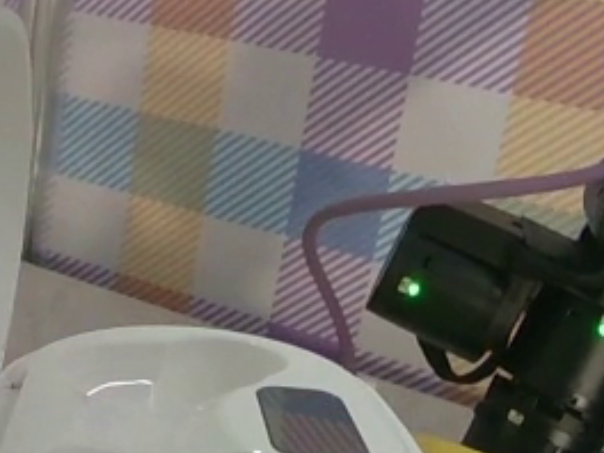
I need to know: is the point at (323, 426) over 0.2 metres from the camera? no
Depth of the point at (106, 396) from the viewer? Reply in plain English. By my estimate, the point at (106, 396) is 0.078 metres from the camera.
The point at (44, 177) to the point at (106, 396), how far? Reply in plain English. Going straight from the point at (44, 177) to the point at (106, 396) covers 0.917 metres.
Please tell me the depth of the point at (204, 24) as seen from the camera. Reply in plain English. In this image, the depth of the point at (204, 24) is roughly 0.858 metres.
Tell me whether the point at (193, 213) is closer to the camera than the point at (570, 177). no
